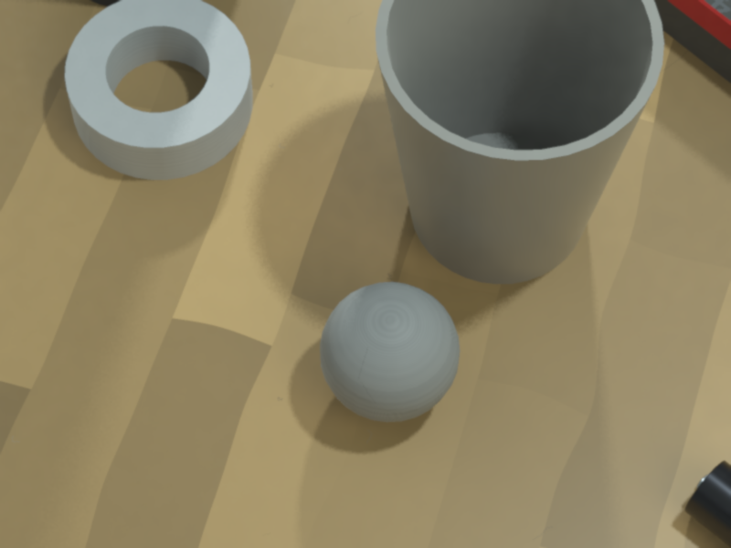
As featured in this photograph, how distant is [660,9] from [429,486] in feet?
0.577

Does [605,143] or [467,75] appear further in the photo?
[467,75]

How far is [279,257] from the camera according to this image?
0.616 metres

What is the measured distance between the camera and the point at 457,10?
1.908ft

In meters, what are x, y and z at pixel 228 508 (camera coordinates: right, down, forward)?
(-0.039, 0.066, 0.578)

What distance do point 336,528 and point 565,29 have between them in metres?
0.157

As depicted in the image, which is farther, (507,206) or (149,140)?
(149,140)

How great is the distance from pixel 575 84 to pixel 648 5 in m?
0.055

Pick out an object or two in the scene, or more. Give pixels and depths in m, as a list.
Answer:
- ball (389, 352): 0.559 m

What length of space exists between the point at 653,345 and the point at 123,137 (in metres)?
0.170

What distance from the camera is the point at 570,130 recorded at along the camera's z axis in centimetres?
61.4

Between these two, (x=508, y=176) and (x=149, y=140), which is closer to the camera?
(x=508, y=176)

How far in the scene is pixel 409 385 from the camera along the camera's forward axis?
56.2cm

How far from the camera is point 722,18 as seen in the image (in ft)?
2.049

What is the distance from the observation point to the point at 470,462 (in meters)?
0.585

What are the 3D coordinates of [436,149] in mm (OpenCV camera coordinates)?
(19, -33, 538)

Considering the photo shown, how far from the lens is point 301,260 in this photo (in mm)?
615

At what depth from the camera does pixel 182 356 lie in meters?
0.600
